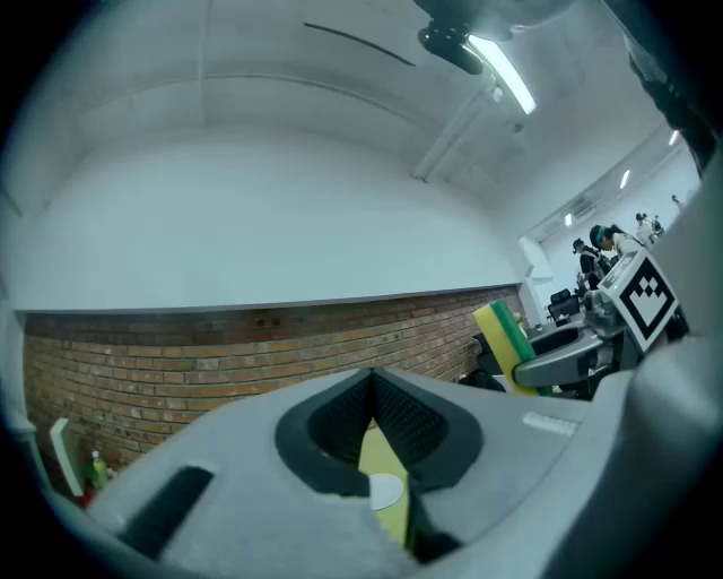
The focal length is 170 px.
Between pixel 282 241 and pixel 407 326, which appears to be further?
pixel 407 326

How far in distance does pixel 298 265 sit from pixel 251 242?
25.2 cm

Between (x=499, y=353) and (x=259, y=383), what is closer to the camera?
(x=499, y=353)

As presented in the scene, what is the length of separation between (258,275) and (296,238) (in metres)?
0.27

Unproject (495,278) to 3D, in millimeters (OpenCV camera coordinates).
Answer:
(1388, -99, 1573)

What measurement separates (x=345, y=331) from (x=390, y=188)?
120.7 centimetres

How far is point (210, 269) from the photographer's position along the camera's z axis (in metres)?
0.57

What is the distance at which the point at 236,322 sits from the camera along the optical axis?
2.180 ft

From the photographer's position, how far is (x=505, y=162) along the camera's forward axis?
6.090 ft

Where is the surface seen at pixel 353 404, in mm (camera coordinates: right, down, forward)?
(-7, 64, 83)

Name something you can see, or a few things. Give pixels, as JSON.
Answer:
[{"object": "plate", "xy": [386, 491]}]

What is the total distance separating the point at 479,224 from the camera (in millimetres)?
1938

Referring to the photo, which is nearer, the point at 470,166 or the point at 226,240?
the point at 226,240

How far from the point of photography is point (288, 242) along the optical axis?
771 mm

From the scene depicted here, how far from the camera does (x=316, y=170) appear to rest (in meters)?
1.05

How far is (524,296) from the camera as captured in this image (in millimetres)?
2023

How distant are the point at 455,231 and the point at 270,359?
1796 mm

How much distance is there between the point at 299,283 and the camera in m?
0.72
